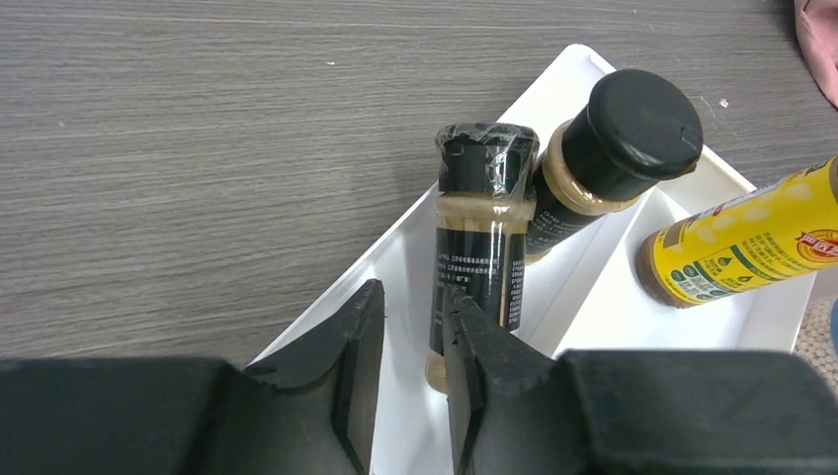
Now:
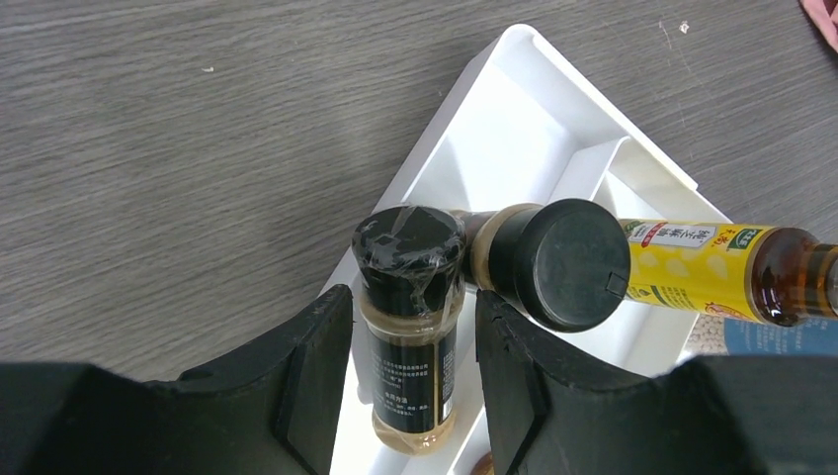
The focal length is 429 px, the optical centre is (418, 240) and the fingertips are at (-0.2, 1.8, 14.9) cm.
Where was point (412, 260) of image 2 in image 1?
[493, 126]
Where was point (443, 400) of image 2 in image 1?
[509, 317]
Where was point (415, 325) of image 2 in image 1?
[487, 204]
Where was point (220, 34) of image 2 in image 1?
[344, 44]
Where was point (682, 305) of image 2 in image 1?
[770, 257]
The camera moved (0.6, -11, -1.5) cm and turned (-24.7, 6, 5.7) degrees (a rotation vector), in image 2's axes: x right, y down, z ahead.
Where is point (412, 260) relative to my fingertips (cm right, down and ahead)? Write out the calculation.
Same point in image 1: (493, 126)
Lens distortion: small
Without the rotation = (493, 126) rotated by (24.7, -6, -5.7) degrees = (435, -118)
Shift in y = -118 − 260 = -378 px
Pixels from centre = -118 − 240 = -358 px
Depth = (focal length × move down − pixels from centre × move ahead) / shift = (429 × (-11) − (-358) × (-1.5)) / (-378) = (-4719 − 537) / (-378) = -5256 / (-378) = 13.9 cm
Right of the camera = (x − centre x) × depth / focal length = (412 − 418) × 13.9 / 429 = -0.2 cm
Down from the camera = (y − centre y) × depth / focal length = (260 − 240) × 13.9 / 429 = 0.6 cm
Offset = (right, down, depth) − fingertips = (-0.2, 0.6, 13.9) − (-0.2, 1.8, 14.9) = (0.0, -1.2, -1.0) cm
Would closing now pinch that exact spot? maybe
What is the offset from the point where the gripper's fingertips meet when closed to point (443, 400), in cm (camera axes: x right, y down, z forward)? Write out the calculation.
Same point in image 1: (509, 317)
Lens distortion: small
Without the rotation = (509, 317) rotated by (24.7, -6, -5.7) degrees = (462, 122)
Shift in y = 122 − 400 = -278 px
Pixels from centre = 122 − 240 = -118 px
Depth = (focal length × move down − pixels from centre × move ahead) / shift = (429 × (-11) − (-118) × (-1.5)) / (-278) = (-4719 − 177) / (-278) = -4896 / (-278) = 17.6 cm
Right of the camera = (x − centre x) × depth / focal length = (443 − 418) × 17.6 / 429 = 1.0 cm
Down from the camera = (y − centre y) × depth / focal length = (400 − 240) × 17.6 / 429 = 6.6 cm
Offset = (right, down, depth) − fingertips = (1.0, 6.6, 17.6) − (-0.2, 1.8, 14.9) = (1.2, 4.8, 2.7) cm
Would closing now pinch that exact spot? no
